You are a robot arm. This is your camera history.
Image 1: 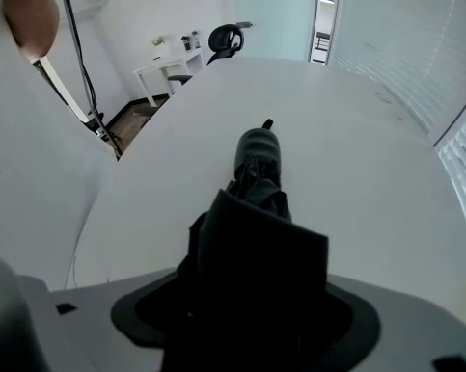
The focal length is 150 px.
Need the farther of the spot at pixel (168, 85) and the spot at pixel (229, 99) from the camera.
the spot at pixel (168, 85)

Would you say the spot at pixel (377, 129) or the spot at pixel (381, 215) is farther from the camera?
the spot at pixel (377, 129)

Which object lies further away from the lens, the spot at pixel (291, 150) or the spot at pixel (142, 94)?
the spot at pixel (142, 94)

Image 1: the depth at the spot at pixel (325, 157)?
about 150mm

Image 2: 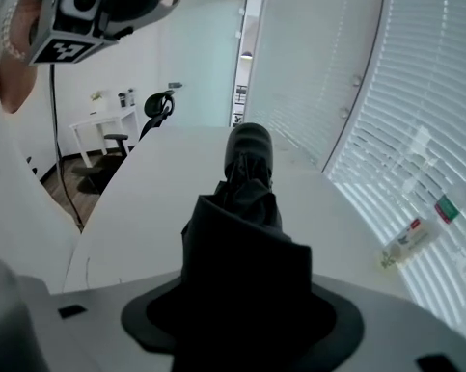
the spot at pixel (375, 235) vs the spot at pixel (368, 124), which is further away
the spot at pixel (368, 124)

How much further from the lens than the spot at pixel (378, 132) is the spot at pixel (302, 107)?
about 312mm

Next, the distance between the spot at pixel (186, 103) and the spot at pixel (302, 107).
about 1895mm

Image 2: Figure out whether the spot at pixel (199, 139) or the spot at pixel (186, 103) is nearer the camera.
the spot at pixel (199, 139)

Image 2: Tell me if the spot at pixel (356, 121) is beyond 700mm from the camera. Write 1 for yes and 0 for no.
0

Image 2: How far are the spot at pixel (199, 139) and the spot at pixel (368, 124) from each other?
about 520mm

